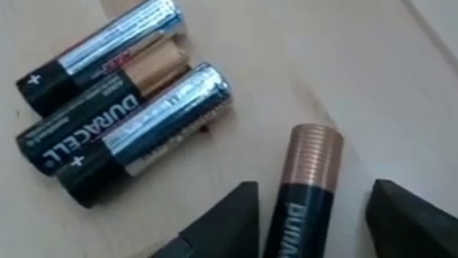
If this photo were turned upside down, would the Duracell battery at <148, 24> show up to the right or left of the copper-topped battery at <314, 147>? right
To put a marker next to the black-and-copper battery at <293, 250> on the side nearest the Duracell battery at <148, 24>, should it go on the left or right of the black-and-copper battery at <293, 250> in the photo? left
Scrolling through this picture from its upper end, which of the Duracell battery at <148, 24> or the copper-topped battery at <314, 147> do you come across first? the Duracell battery
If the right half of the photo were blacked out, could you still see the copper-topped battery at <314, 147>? no
